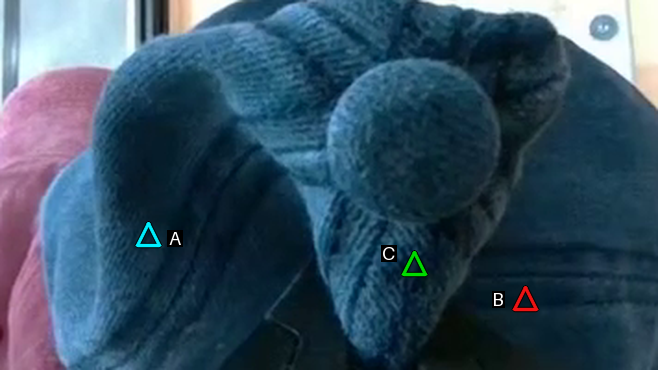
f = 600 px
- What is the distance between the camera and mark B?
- 10.7 centimeters.
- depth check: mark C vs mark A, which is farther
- Mark A.
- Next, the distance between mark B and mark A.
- 6.7 centimeters.
